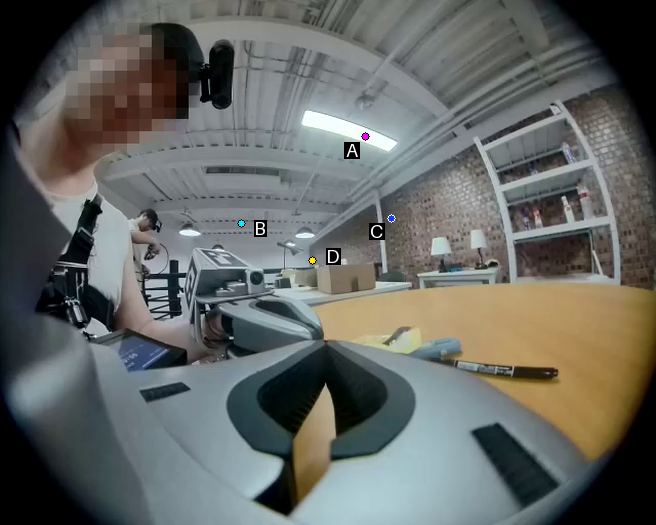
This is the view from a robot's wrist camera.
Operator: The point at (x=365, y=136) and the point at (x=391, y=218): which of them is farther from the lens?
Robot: the point at (x=391, y=218)
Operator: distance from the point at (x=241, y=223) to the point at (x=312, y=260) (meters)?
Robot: 2.78 metres
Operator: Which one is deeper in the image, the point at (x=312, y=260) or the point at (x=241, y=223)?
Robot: the point at (x=312, y=260)
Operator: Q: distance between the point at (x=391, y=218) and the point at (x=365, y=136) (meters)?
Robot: 1.73 metres
